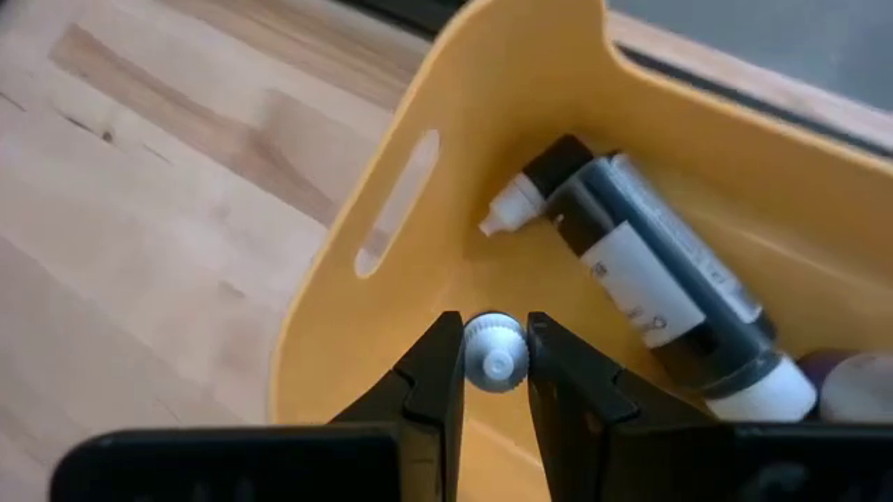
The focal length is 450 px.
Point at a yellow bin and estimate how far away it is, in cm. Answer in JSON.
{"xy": [525, 78], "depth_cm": 13.5}
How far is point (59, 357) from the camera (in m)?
0.211
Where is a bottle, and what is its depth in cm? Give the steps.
Pixel: (684, 300)
Edges: (640, 333), (724, 267)
Apparent size = √((724 − 640)² + (333 − 267)²) = 107 px
Real size ≈ 3.2 cm
Depth = focal length × real size ÷ apparent size = 450 × 3.2 ÷ 107 = 13.5 cm
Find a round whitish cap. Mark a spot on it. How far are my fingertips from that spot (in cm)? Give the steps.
Where the fingertips would meet: at (497, 329), depth ≈ 10.9 cm
Round whitish cap: at (497, 361), depth ≈ 9.8 cm
Ahead = object depth − fingertip depth = 9.8 − 10.9 = -1.1 cm
Right of the fingertips ≈ -0.1 cm
Down from the fingertips ≈ 0.5 cm
Total distance = √(ahead² + right² + down²) = √((-1.1)² + (-0.1)² + 0.5²) = 1.2 cm
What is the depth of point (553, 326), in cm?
9.4
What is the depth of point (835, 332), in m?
0.153
